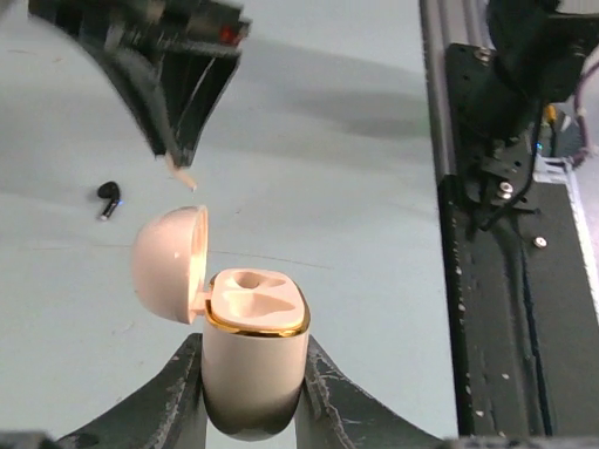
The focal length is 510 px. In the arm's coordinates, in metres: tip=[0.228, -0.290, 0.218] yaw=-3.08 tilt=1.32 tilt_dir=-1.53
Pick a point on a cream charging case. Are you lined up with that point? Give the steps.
Cream charging case: at (249, 304)
Spot straight below the gripper: (256, 346)
Gap right in the picture ≈ -0.006 m
Gap up in the picture ≈ -0.006 m, after correcting for the viewing angle (in raw pixels, the point is above the landing spot)
Picture right, in the arm's axes = (cos(yaw), sin(yaw)) = (cos(-3.08), sin(-3.08)) = (-0.998, -0.062)
Picture up, in the arm's axes = (-sin(yaw), cos(yaw)) = (0.062, -0.998)
Move = gap right × picture right + gap up × picture up = -0.006 × (-0.998, -0.062) + (-0.006) × (0.062, -0.998) = (0.006, 0.006) m
Target = tip + move = (0.228, -0.290) + (0.006, 0.006) = (0.234, -0.284) m
Distance to move = √(0.006² + 0.006²) = 0.008 m
Lined up (within 0.02 m)? 0.008 < 0.02, so yes
